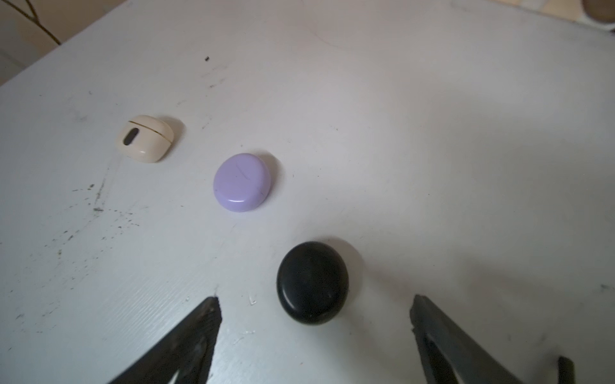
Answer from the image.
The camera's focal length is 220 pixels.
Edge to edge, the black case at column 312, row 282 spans 48mm.
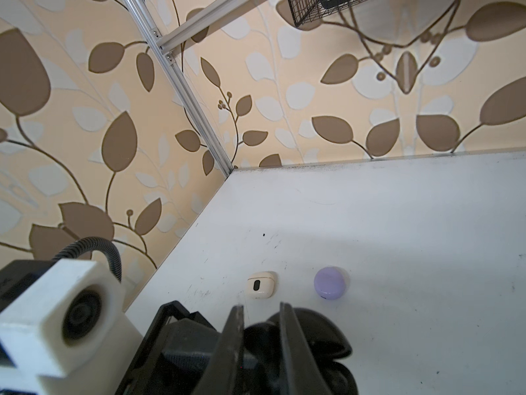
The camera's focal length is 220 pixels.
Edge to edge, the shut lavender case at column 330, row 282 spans 49mm.
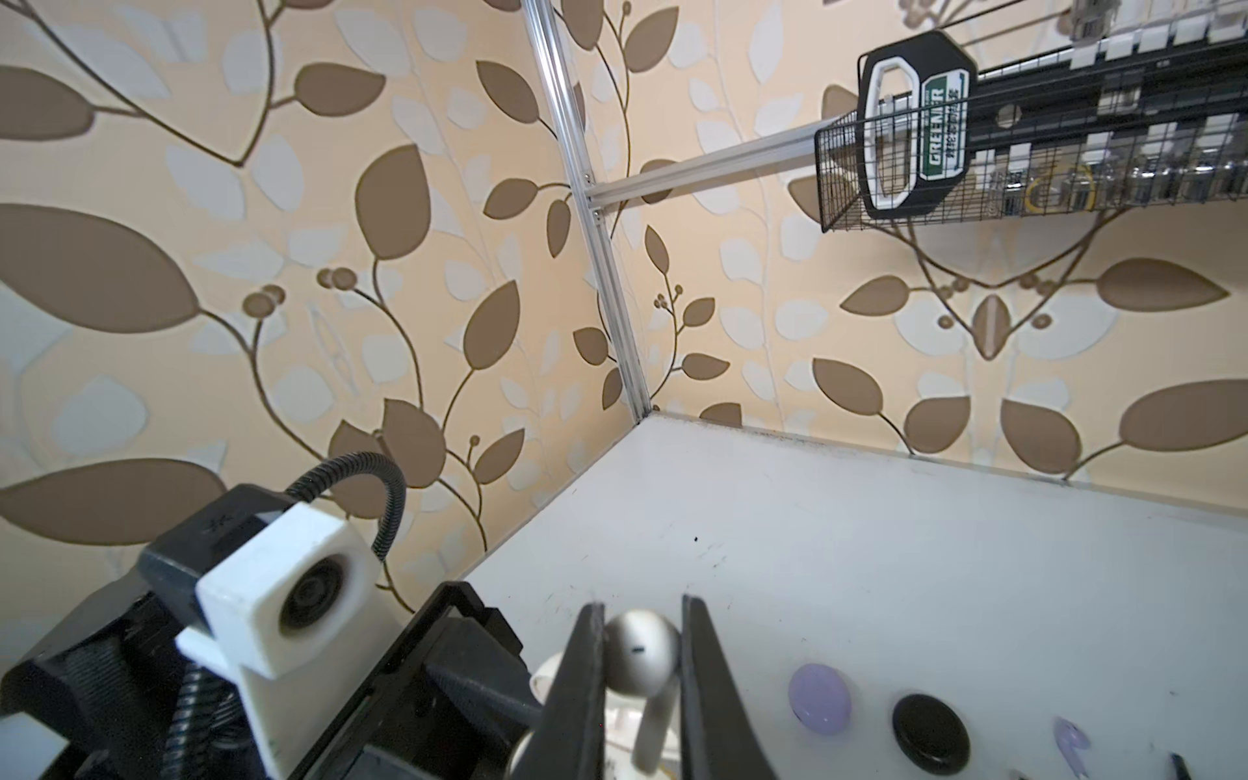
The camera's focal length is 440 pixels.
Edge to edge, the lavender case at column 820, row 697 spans 49mm.
